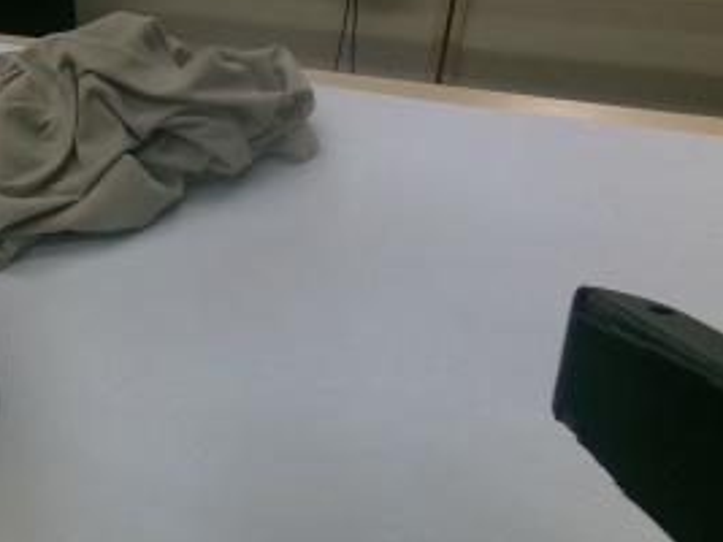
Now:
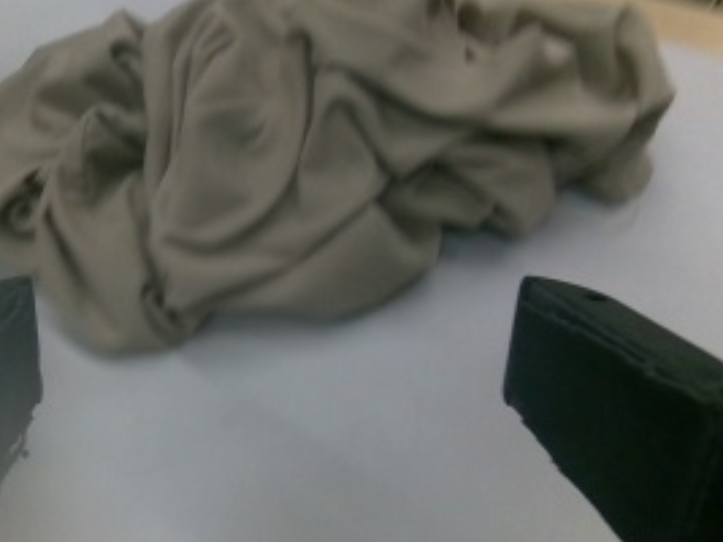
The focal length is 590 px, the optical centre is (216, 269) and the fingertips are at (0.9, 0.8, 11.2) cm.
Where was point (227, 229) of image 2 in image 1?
[31, 179]
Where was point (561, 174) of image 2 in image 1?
[253, 139]
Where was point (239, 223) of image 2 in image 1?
[39, 176]
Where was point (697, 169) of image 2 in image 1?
[347, 141]
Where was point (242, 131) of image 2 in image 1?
[35, 124]
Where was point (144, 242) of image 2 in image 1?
out of view
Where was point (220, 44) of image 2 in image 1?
[14, 74]
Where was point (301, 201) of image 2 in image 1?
[81, 161]
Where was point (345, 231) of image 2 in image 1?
[111, 170]
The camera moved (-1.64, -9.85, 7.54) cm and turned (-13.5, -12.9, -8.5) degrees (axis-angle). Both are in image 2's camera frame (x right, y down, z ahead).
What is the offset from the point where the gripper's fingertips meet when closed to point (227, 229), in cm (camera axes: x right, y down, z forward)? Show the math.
Same point in image 1: (31, 179)
Lens distortion: small
With the camera's turn undone = (31, 179) rotated by (13.5, 12.9, 8.5) degrees = (188, 18)
Disparity in y = 18 − 229 = -211 px
Pixels from centre = 18 − 269 = -251 px
Depth = (focal length × move down − pixels from centre × move ahead) ÷ disparity = (590 × (-9.85) − (-251) × 7.54) ÷ (-211) = (-5811.5 − (-1892.54)) ÷ (-211) = -3918.96 ÷ (-211) = 18.6 cm
Right of the camera = (x − centre x) × depth ÷ focal length = (227 − 216) × 18.6 ÷ 590 = 0.3 cm
Down from the camera = (y − centre y) × depth ÷ focal length = (229 − 269) × 18.6 ÷ 590 = -1.3 cm
From the fingertips = (right, down, depth) − fingertips = (0.3, -1.3, 18.6) − (0.9, 0.8, 11.2) = (-0.6, -2.1, 7.4) cm
Would the fingertips close on that exact spot? no
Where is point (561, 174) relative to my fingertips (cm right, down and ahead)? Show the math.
Same point in image 1: (253, 139)
Lens distortion: small
With the camera's turn undone = (253, 139) rotated by (13.5, 12.9, 8.5) degrees = (433, -9)
Disparity in y = -9 − 174 = -183 px
Pixels from centre = -9 − 269 = -278 px
Depth = (focal length × move down − pixels from centre × move ahead) ÷ disparity = (590 × (-9.85) − (-278) × 7.54) ÷ (-183) = (-5811.5 − (-2096.12)) ÷ (-183) = -3715.38 ÷ (-183) = 20.3 cm
Right of the camera = (x − centre x) × depth ÷ focal length = (561 − 216) × 20.3 ÷ 590 = 11.9 cm
Down from the camera = (y − centre y) × depth ÷ focal length = (174 − 269) × 20.3 ÷ 590 = -3.3 cm
From the fingertips = (right, down, depth) − fingertips = (11.9, -3.3, 20.3) − (0.9, 0.8, 11.2) = (11.0, -4.1, 9.1) cm
Would the fingertips close on that exact spot? no
